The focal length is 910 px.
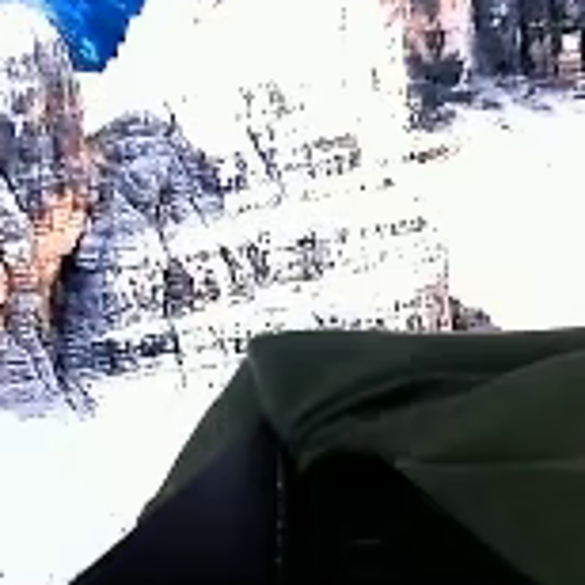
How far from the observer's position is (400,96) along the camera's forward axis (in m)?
0.416

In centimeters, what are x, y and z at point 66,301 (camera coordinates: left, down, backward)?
(10.5, 0.4, -42.0)

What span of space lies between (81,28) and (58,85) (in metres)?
0.029

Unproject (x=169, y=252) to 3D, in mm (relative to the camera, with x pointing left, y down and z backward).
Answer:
(57, -18, -419)

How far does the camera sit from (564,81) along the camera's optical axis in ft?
1.354

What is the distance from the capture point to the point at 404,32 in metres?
0.415

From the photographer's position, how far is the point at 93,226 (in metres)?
0.420

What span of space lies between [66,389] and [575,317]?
0.233 m

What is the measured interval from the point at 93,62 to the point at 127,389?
152 millimetres

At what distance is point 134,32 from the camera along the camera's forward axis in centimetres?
41.9

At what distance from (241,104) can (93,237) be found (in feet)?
0.301

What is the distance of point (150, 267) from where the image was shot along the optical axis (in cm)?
41.9

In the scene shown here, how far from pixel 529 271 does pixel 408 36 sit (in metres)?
0.120

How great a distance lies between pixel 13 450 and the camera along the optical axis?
1.377 ft

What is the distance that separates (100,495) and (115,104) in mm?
180

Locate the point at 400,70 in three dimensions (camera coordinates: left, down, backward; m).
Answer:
(-0.049, -0.101, -0.415)

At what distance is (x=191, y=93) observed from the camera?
0.419 meters

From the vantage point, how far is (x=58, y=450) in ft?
1.375
